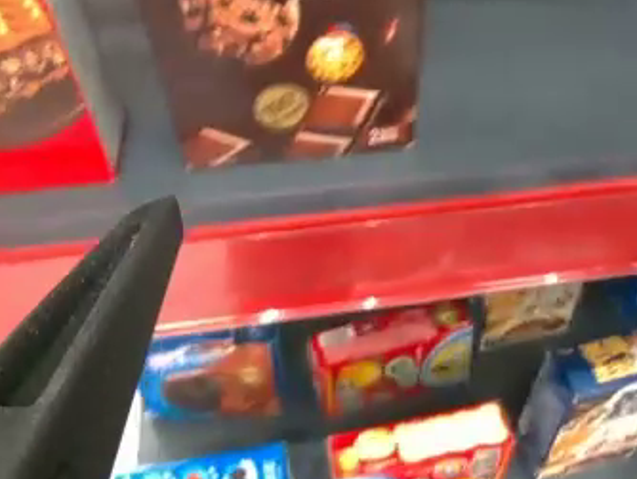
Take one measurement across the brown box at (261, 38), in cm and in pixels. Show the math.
True size: about 8.9 cm
Endpoints: (151, 38), (420, 38)
Apparent size = 420 - 151 = 269 px
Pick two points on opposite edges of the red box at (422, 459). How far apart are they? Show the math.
True size: about 15.1 cm
Endpoints: (334, 478), (513, 441)
Apparent size = sqrt((513 - 334)^2 + (478 - 441)^2) = 183 px
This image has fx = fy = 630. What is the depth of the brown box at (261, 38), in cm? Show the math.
Depth = focal length * true size / apparent size = 630 * 8.9 / 269 = 20.8 cm
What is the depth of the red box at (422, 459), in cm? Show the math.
Depth = focal length * true size / apparent size = 630 * 15.1 / 183 = 52.0 cm
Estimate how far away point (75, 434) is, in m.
0.081
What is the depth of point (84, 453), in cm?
8.4
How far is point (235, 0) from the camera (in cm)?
19.3
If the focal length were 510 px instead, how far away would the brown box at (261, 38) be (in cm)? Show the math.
Depth = focal length * true size / apparent size = 510 * 8.9 / 269 = 16.9 cm
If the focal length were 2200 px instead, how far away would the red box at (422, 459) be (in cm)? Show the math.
Depth = focal length * true size / apparent size = 2200 * 15.1 / 183 = 181.5 cm
